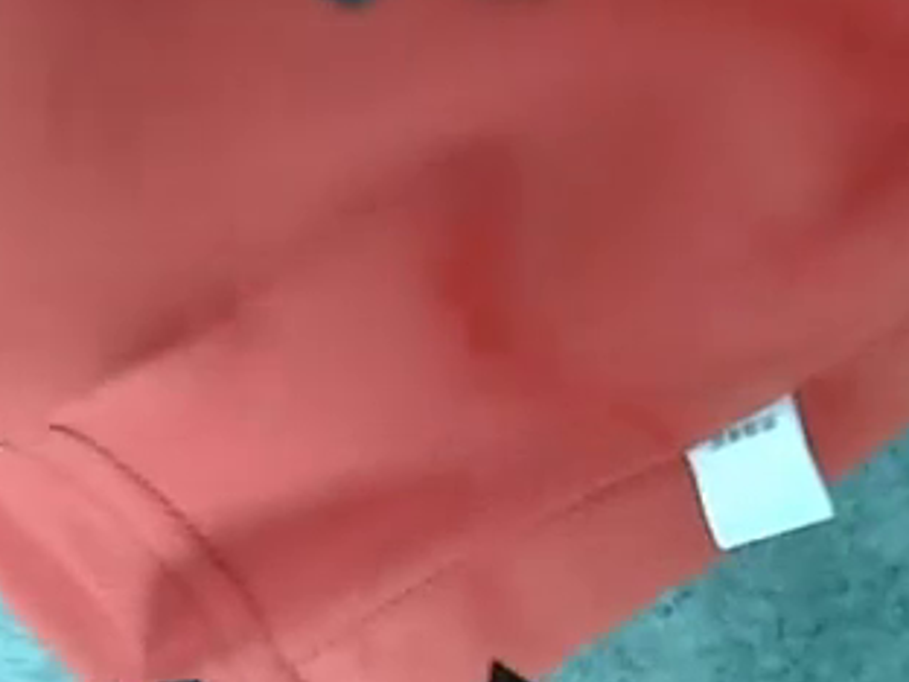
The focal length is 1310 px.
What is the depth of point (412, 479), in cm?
17.6
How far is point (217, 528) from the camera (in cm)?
17.9
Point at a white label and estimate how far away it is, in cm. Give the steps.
Pixel: (758, 467)
Edge pixels: (699, 499), (814, 456)
Size in the image = √((814 − 699)² + (499 − 456)²) = 123 px
True size ≈ 1.6 cm
Distance = focal length × true size ÷ size in the image = 1310 × 1.6 ÷ 123 = 17.0 cm
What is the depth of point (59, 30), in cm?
15.2
